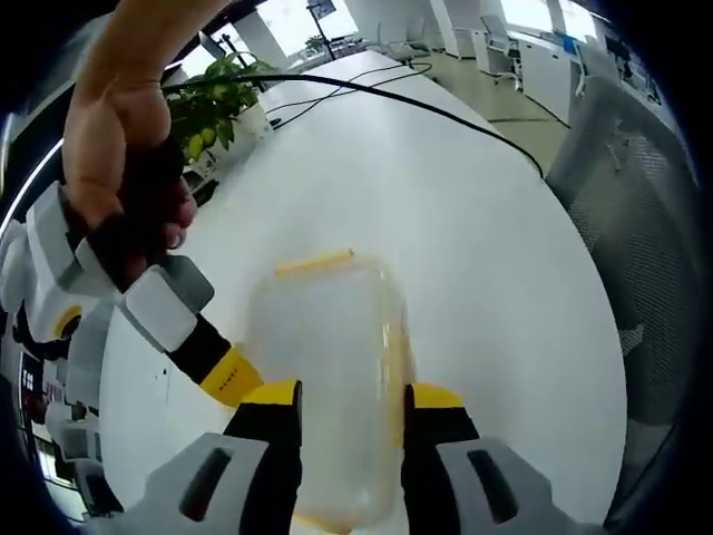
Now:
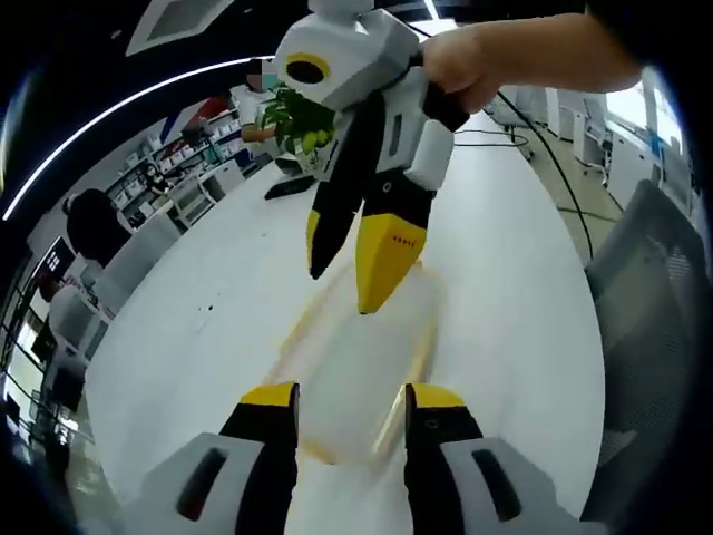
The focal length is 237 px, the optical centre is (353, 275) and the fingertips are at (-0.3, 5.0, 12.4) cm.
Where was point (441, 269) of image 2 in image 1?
[376, 246]
